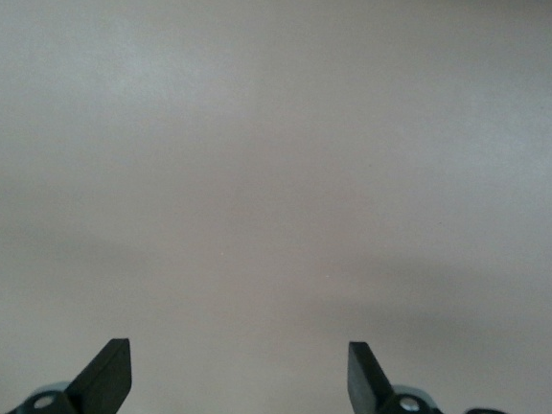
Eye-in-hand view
Give me the depth of pixel [521, 409]. Give it in centimetres. Format: JSON
Answer:
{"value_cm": 55.7}
Is pixel [339, 151] in excess of 120 cm from the lens? Format: JSON
Answer:
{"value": false}
Which is at less depth: pixel [501, 61] or pixel [346, 378]? Format: JSON
Answer:
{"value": "pixel [501, 61]"}
How far from pixel [521, 409] is pixel [346, 378]? Give it in centimetres. Format: JSON
Answer:
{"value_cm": 26.6}
What's the length of the vector from pixel [501, 61] to pixel [195, 374]? Give it in centimetres. Format: JSON
Answer:
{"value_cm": 62.3}
How far into the scene is pixel [191, 72], counting from the camera? Give it in centimetres. Format: JSON
Answer:
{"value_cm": 50.5}
Give me the range from the camera to pixel [195, 374]. Give it in centimetres. Format: JSON
Answer:
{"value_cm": 57.5}
please estimate depth for pixel [139, 159]
Give it in centimetres. Format: JSON
Answer:
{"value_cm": 52.6}
